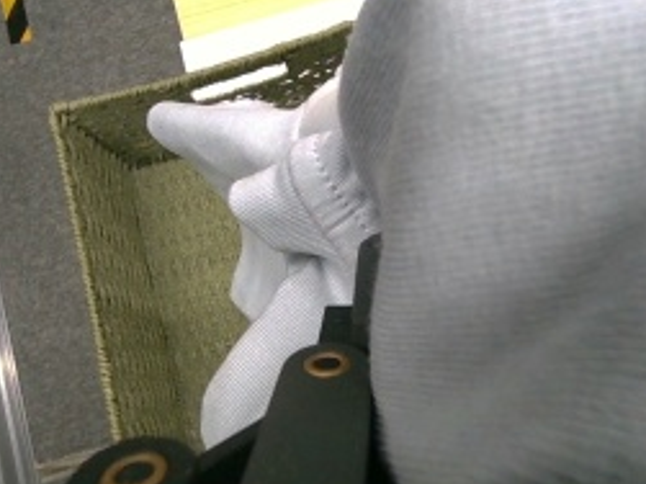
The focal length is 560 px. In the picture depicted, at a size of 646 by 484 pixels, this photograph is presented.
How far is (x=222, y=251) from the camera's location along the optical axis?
49.6 centimetres

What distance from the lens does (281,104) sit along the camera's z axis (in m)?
0.476

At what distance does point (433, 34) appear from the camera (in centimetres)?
6.9

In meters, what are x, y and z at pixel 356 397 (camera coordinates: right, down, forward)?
(0.005, 0.022, 0.077)

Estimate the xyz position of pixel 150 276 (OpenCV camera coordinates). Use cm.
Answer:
(-14.5, 3.0, 49.4)

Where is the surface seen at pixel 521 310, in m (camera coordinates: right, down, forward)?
(0.024, 0.008, 0.065)

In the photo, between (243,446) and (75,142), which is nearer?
(243,446)

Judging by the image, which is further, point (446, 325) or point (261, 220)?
point (261, 220)

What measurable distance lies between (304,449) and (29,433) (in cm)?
126.4

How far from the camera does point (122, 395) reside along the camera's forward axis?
38.8 centimetres

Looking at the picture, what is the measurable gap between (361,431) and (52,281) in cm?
124.2

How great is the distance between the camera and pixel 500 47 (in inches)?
2.53

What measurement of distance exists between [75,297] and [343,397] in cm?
120.7

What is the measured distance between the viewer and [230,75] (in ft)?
1.395

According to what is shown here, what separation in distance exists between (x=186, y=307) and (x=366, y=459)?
1.456 feet

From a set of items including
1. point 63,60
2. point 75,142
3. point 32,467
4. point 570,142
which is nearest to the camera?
point 570,142

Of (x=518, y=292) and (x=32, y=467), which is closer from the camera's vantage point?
(x=518, y=292)

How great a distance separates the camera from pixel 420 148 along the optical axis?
2.77 inches

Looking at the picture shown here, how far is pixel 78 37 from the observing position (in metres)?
1.249

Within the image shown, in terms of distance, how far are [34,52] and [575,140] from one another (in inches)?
55.44

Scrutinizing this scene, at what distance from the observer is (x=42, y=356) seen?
1169 millimetres

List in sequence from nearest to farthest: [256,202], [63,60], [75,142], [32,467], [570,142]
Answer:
[570,142] < [256,202] < [75,142] < [32,467] < [63,60]
